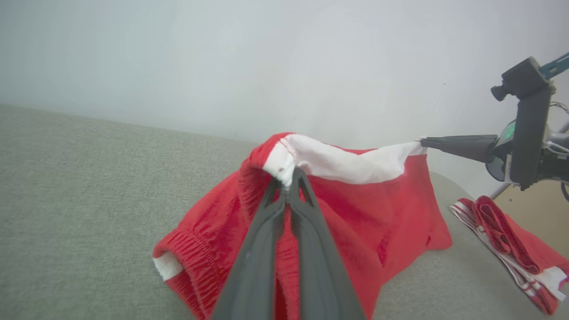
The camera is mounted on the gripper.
Is the pale wall at 222,58 in front of the spot at 164,257, as seen from the camera? Reply YES or NO.
NO.

